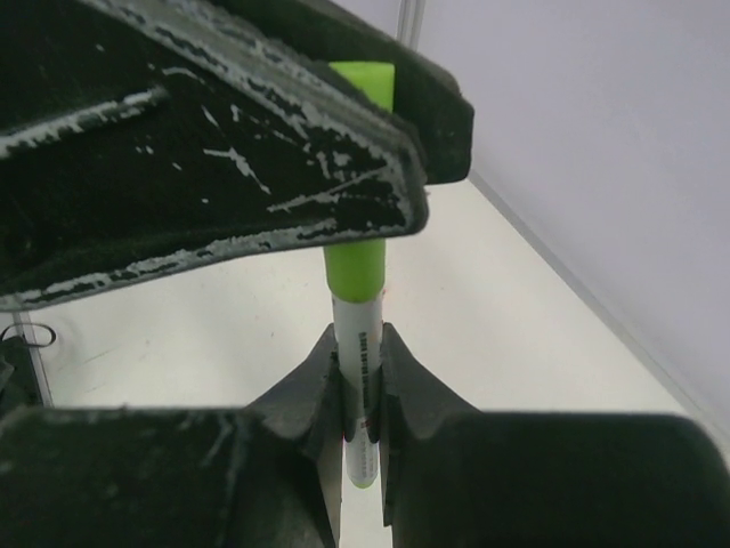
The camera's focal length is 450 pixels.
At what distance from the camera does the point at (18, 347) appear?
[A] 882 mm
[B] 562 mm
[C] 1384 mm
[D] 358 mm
[B] 562 mm
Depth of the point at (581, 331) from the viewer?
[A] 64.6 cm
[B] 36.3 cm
[A] 64.6 cm
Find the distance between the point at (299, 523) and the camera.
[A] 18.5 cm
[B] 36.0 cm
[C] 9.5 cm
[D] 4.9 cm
[D] 4.9 cm
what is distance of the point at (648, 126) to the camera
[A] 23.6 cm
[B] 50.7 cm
[B] 50.7 cm
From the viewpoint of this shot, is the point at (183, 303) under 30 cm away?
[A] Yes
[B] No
[B] No
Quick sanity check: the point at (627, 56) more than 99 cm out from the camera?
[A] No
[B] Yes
[A] No
